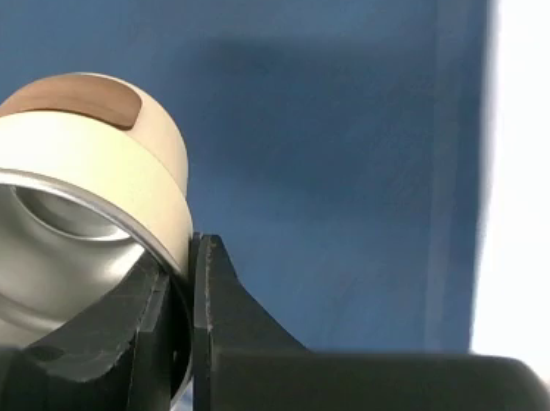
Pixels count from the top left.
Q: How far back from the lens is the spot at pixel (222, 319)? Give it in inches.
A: roughly 3.6 in
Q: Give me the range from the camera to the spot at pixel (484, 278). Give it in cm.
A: roughly 29.0 cm
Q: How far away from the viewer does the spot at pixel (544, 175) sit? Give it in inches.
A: roughly 10.8 in
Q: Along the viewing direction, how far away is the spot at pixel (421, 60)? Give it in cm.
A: roughly 26.4 cm
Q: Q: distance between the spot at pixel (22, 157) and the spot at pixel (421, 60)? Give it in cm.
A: roughly 20.0 cm
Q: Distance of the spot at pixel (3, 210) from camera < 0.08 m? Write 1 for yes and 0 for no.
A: 0
